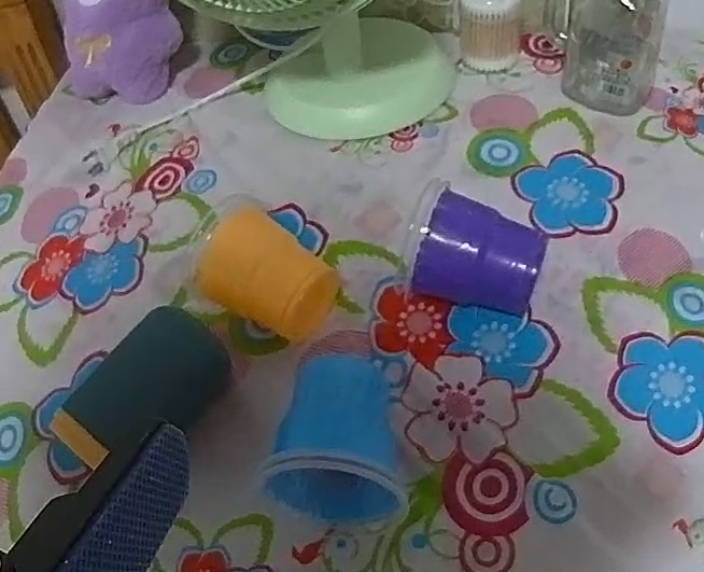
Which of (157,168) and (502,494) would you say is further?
(157,168)

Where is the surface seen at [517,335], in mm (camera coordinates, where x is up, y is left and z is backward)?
(-31, -102, -403)

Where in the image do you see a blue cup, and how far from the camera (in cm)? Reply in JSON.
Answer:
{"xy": [337, 437], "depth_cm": 30.7}

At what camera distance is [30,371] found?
0.441m

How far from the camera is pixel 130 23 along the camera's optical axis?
0.566 meters

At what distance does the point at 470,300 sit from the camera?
39.3 cm

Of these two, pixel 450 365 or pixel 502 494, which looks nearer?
pixel 502 494

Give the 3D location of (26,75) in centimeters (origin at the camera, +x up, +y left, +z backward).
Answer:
(23.3, 39.0, -68.4)

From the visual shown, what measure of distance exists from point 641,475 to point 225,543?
234mm

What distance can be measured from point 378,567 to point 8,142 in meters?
0.748

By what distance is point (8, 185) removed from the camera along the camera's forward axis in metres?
0.576

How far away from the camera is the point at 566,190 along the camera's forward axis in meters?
0.472

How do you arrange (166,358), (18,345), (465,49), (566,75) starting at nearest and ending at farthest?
(166,358)
(18,345)
(566,75)
(465,49)

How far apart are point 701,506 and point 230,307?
30.3 centimetres

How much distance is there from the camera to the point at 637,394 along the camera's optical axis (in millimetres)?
363

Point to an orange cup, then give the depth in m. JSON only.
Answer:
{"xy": [267, 270], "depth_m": 0.393}

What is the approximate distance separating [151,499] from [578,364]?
32.7 centimetres

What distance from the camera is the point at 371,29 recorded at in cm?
60.1

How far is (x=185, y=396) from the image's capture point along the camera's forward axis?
0.371 m

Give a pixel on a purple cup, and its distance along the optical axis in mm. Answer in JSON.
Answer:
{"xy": [477, 254], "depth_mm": 374}
